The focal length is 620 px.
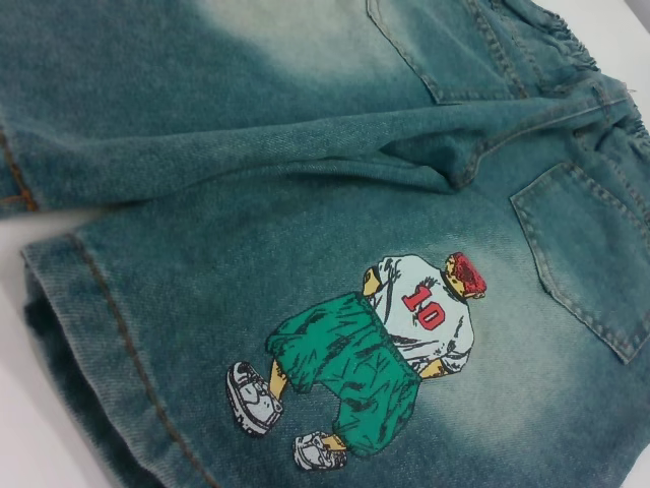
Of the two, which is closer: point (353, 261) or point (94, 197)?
point (94, 197)

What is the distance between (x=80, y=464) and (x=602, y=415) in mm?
257

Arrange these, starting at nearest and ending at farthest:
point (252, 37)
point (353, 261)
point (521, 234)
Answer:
1. point (353, 261)
2. point (252, 37)
3. point (521, 234)

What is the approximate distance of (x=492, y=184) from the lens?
0.374 metres

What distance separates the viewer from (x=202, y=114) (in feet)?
0.890

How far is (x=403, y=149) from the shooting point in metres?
0.317

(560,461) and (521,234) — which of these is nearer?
(560,461)

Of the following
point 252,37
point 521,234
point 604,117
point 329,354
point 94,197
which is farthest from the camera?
point 604,117

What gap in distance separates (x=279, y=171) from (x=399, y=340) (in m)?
0.089

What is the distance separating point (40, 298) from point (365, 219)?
0.149 m

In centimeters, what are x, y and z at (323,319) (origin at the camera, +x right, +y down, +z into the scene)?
(0.2, 2.9, 25.0)

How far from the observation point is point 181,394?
0.198 meters

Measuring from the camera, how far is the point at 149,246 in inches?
8.48

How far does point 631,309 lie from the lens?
15.12 inches

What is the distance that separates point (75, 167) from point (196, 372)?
0.078 meters

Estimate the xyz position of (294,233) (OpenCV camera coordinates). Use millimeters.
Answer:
(-10, -6, 260)

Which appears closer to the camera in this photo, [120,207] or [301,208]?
[120,207]

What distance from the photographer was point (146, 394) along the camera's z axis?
0.192m

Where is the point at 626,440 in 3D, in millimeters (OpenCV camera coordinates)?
(155, 98, 316)

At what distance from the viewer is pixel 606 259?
398mm

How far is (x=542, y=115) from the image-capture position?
0.388 meters

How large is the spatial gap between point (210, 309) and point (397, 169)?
13.6 centimetres

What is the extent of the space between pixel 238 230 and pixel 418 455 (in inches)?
4.46
